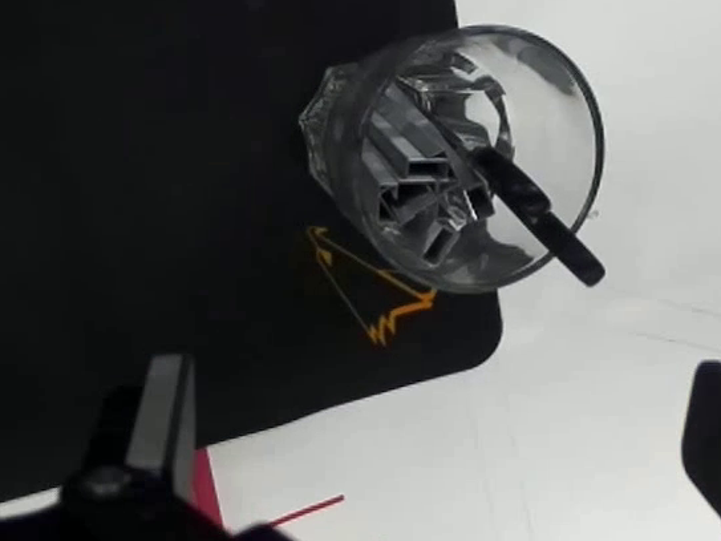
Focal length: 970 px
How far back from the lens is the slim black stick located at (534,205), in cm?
The depth is 28.8 centimetres.
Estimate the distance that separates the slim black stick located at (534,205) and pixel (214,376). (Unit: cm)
It comes to 18.6 centimetres.
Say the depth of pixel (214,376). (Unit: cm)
That's 41.9 centimetres.
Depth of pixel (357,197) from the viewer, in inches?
The camera is 11.5 inches from pixel (357,197).
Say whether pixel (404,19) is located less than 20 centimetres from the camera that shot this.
No
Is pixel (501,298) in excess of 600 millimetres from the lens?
No
